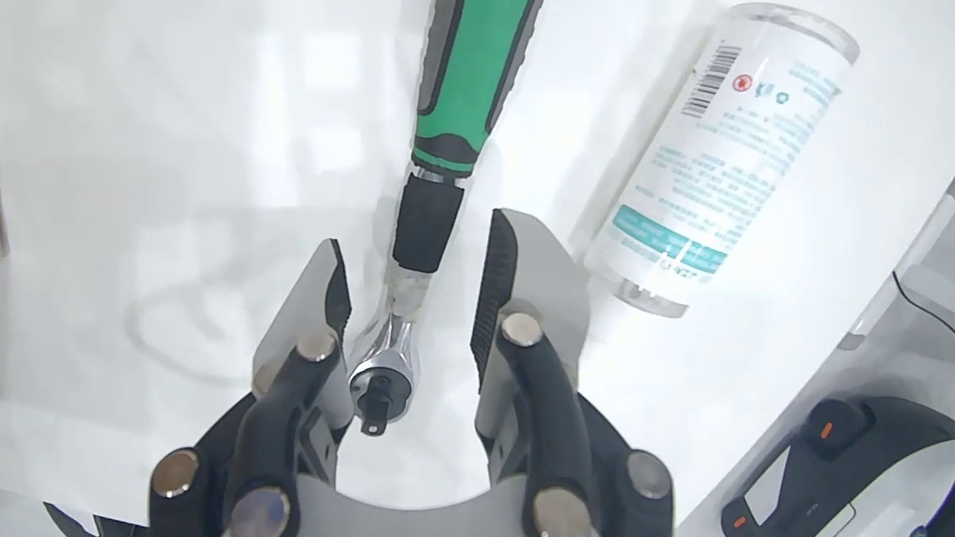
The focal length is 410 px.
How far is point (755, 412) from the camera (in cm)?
20.8
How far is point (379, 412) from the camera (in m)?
0.154
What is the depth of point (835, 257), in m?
0.173
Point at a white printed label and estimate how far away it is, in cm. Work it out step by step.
Pixel: (730, 152)
Edges: (630, 305), (806, 11)
Span in the image = sqrt((806 - 630)**2 + (305 - 11)**2) = 343 px
Physical span ~ 9.9 cm
Distance = focal length * physical span / span in the image = 410 * 9.9 / 343 = 11.8 cm
